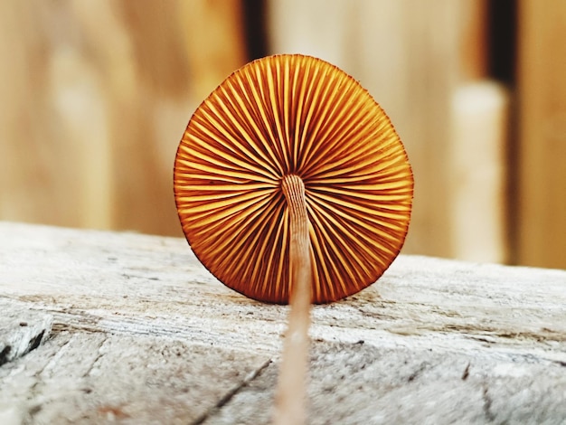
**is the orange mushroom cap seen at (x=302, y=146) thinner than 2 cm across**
No.

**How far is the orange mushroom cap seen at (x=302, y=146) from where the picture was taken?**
10.7 cm.

